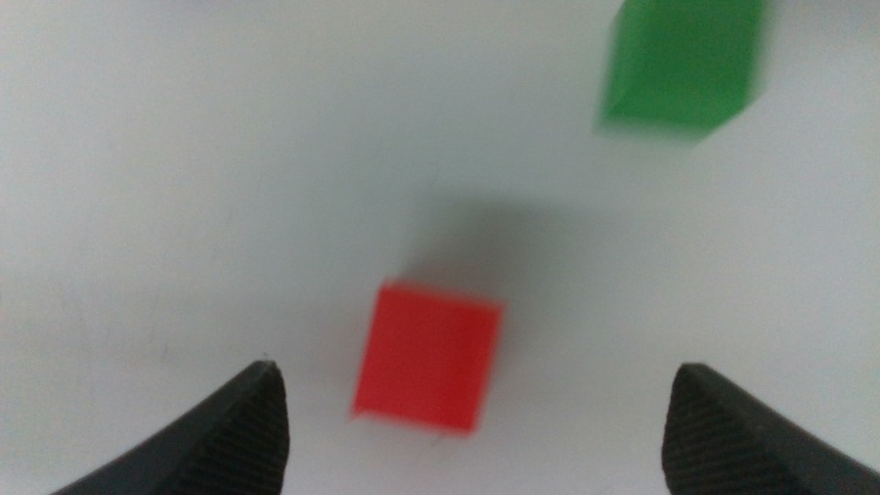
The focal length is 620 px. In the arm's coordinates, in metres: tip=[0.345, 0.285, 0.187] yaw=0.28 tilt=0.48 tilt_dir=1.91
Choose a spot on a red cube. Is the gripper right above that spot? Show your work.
Red cube: pixel (422, 382)
Going straight down, the gripper lands at: (468, 371)
Offset right in the picture ≈ -0.016 m
Offset up in the picture ≈ -0.005 m
Picture right, in the arm's axes = (cos(yaw), sin(yaw)) = (cos(0.28), sin(0.28)) = (0.961, 0.276)
Picture up, in the arm's axes = (-sin(yaw), cos(yaw)) = (-0.276, 0.961)
Move = offset right × picture right + offset up × picture up = -0.016 × (0.961, 0.276) + (-0.005) × (-0.276, 0.961) = (-0.014, -0.009) m
New position = tip + move = (0.345, 0.285) + (-0.014, -0.009) = (0.331, 0.276) m
Length of the move = √((-0.014)² + (-0.009)²) = 0.017 m
Lined up (within 0.02 m)? 0.017 < 0.02, so yes
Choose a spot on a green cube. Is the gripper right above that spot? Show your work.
Green cube: pixel (689, 40)
Going straight down, the gripper lands at: (468, 371)
Offset right in the picture ≈ 0.081 m
Offset up in the picture ≈ 0.120 m
Picture right, in the arm's axes = (cos(yaw), sin(yaw)) = (cos(0.28), sin(0.28)) = (0.961, 0.276)
Picture up, in the arm's axes = (-sin(yaw), cos(yaw)) = (-0.276, 0.961)
Move = offset right × picture right + offset up × picture up = 0.081 × (0.961, 0.276) + 0.120 × (-0.276, 0.961) = (0.045, 0.138) m
New position = tip + move = (0.345, 0.285) + (0.045, 0.138) = (0.390, 0.423) m
Length of the move = √(0.045² + 0.138²) = 0.145 m
Lined up (within 0.02 m)? 0.145 ≥ 0.02, so no
